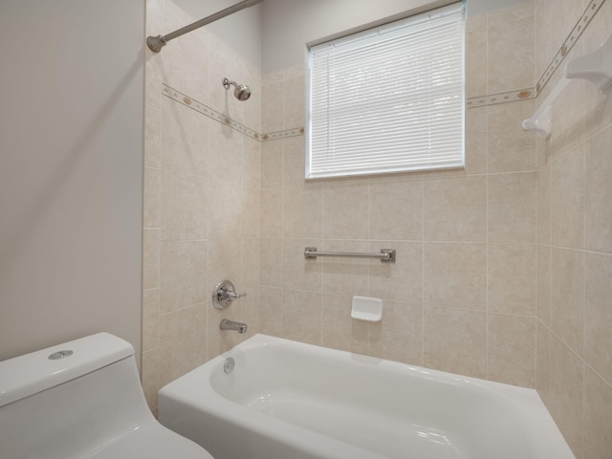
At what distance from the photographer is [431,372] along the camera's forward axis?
1.46m

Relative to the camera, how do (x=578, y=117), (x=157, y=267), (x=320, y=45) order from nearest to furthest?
(x=578, y=117) → (x=157, y=267) → (x=320, y=45)

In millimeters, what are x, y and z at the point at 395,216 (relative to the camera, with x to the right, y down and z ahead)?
(503, -73, 1577)

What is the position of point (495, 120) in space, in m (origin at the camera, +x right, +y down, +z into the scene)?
(0.93, -0.54, 1.37)

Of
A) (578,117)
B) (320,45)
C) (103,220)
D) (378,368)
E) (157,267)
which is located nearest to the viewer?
(578,117)

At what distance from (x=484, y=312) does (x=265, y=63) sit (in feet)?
6.68

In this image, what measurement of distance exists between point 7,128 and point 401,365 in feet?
6.17

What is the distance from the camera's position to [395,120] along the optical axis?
1622mm

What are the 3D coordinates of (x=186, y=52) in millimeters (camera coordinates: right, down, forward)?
(-593, -883, 1396)

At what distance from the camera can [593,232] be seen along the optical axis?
2.62ft

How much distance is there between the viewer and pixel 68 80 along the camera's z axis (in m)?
0.96

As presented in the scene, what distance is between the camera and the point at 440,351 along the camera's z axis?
1483mm

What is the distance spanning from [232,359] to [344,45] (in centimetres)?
200

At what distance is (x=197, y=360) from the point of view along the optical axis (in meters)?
1.47

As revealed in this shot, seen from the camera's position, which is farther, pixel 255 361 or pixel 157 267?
pixel 255 361

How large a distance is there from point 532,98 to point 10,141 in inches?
79.9

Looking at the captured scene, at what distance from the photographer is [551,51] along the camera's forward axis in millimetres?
1124

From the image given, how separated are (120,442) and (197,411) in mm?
297

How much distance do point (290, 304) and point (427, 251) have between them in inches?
36.2

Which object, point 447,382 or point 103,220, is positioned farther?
point 447,382

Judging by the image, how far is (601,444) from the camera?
741 millimetres

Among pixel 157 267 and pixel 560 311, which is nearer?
pixel 560 311

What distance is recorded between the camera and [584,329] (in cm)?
83
